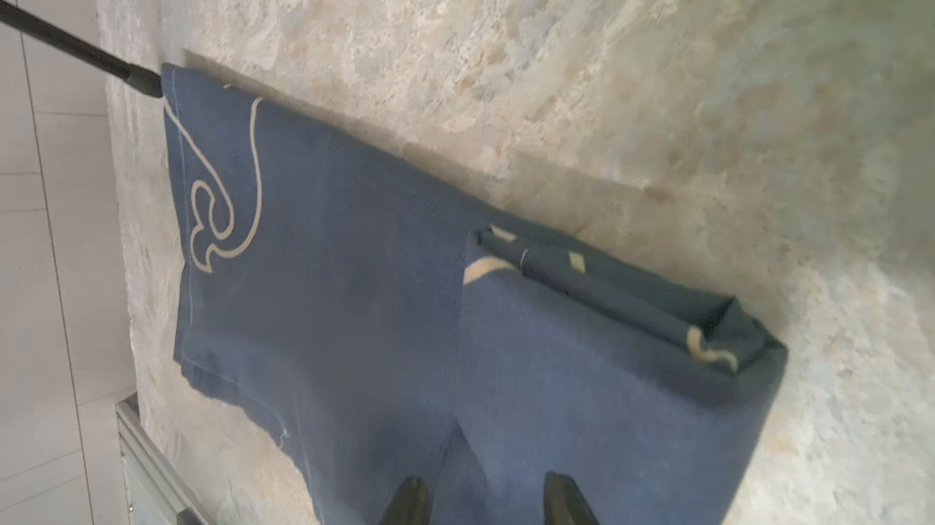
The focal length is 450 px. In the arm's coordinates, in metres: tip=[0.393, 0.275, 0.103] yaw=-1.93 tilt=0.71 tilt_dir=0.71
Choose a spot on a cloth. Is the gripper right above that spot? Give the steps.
Cloth: at (426, 339)
Going straight down, the gripper lands at: (588, 396)
Error right in the picture: about -0.096 m
Error up in the picture: about -0.016 m, ignoring height (the point only appears above the landing spot because of the viewpoint)
Picture right, in the arm's axes = (cos(yaw), sin(yaw)) = (cos(-1.93), sin(-1.93)) = (-0.352, -0.936)
Picture up, in the arm's axes = (-sin(yaw), cos(yaw)) = (0.936, -0.352)
Move = error right * picture right + error up * picture up = -0.096 * (-0.352, -0.936) + (-0.016) * (0.936, -0.352) = (0.019, 0.095) m
Goal = tip + move = (0.393, 0.275) + (0.019, 0.095) = (0.412, 0.370) m
Length of the move = sqrt(0.019^2 + 0.095^2) = 0.097 m
Lined up (within 0.02 m)? 0.097 >= 0.02, so no
